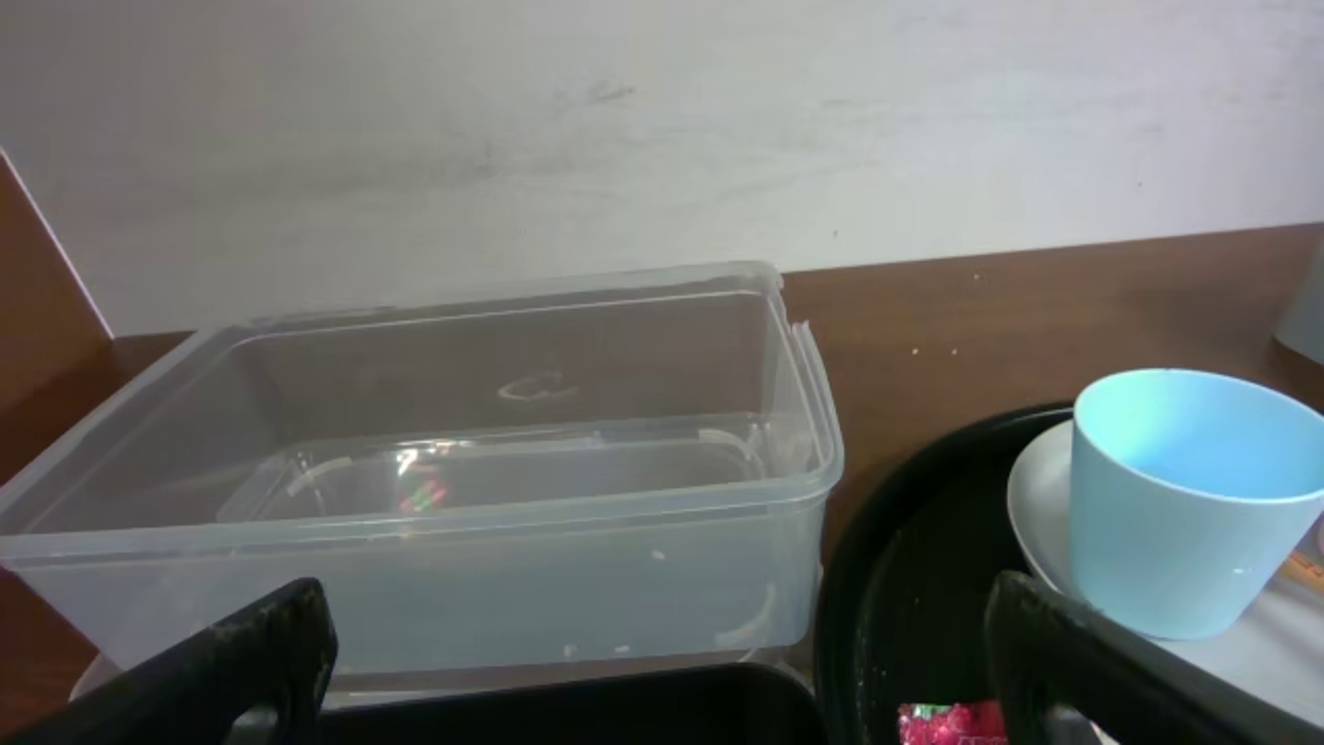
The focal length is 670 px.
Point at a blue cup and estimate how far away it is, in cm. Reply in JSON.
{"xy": [1196, 445], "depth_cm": 26.5}
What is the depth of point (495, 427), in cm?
42.3
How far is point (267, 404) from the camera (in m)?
0.41
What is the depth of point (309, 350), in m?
0.40
